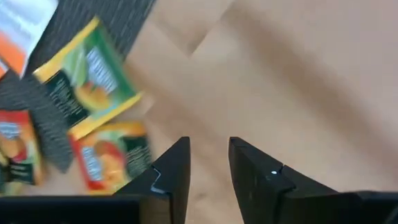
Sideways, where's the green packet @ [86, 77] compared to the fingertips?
9.0 cm left, roughly.

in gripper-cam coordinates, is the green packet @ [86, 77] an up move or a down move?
Move the hand up.

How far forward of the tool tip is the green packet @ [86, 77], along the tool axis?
About 7.3 cm along the axis.

